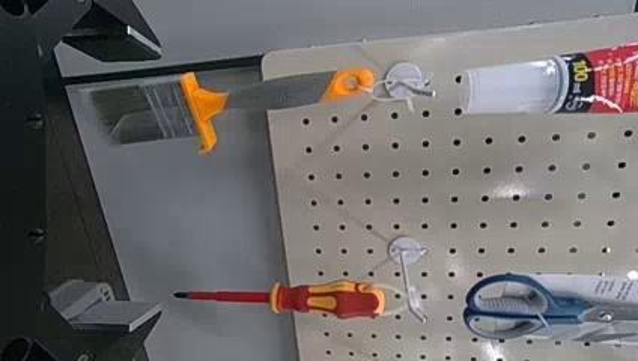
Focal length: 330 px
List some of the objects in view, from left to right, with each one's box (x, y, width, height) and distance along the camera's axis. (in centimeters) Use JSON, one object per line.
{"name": "red yellow screwdriver", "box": [175, 280, 210, 39], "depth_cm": 27.3}
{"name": "beige pegboard", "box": [263, 15, 375, 346], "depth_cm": 32.1}
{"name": "white hook", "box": [388, 236, 39, 87], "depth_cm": 34.8}
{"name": "white red glue tube", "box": [462, 44, 176, 70], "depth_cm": 19.1}
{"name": "blue handled scissors", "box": [463, 274, 131, 64], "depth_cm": 25.2}

